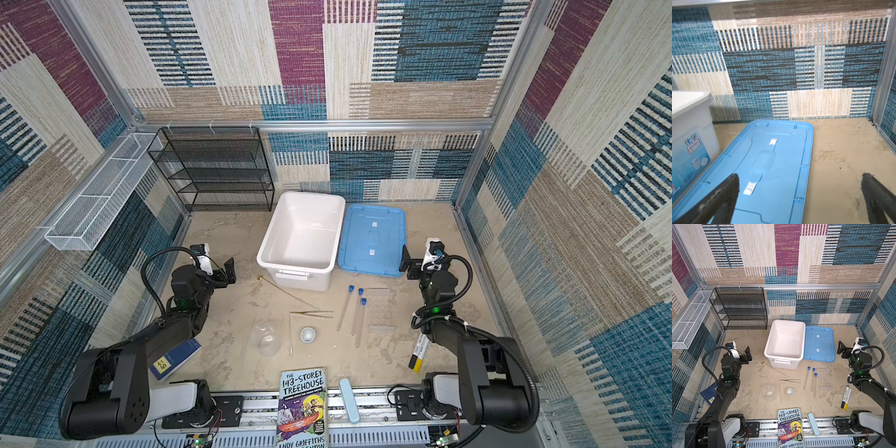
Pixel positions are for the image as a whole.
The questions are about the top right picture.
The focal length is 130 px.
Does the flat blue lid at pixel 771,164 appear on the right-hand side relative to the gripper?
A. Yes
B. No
B
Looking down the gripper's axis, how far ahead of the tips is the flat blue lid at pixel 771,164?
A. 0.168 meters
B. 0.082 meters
A
